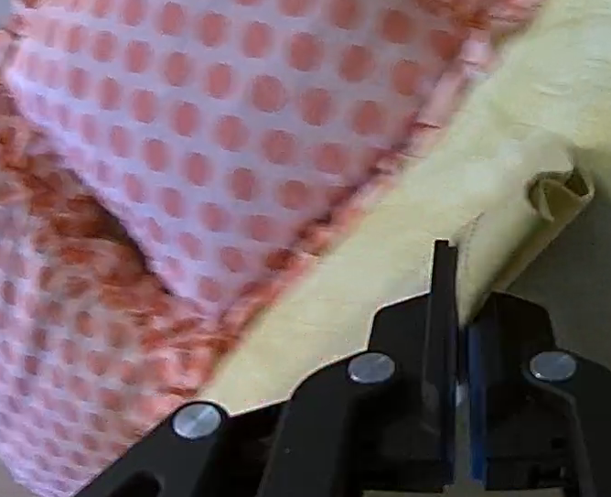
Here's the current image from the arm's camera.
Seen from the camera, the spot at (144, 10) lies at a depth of 17 inches.
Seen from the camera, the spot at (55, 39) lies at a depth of 19 inches.
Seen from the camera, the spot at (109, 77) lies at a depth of 18 inches.
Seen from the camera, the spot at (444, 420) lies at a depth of 3 inches.
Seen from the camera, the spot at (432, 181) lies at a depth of 14 inches.
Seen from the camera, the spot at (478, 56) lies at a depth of 15 inches.
